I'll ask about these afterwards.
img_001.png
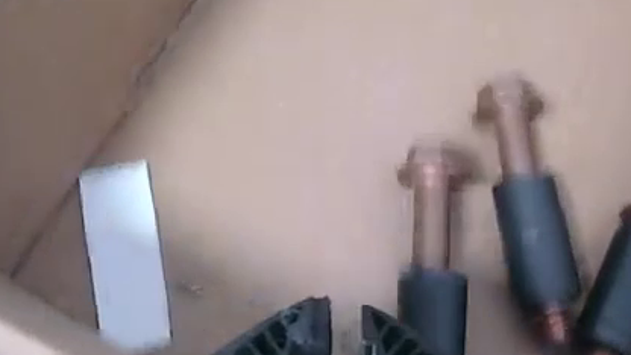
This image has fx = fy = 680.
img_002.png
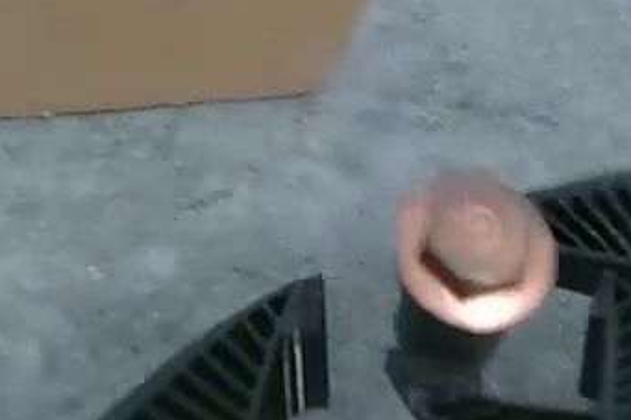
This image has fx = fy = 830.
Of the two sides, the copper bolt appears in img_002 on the right.
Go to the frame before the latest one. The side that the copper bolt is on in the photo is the right.
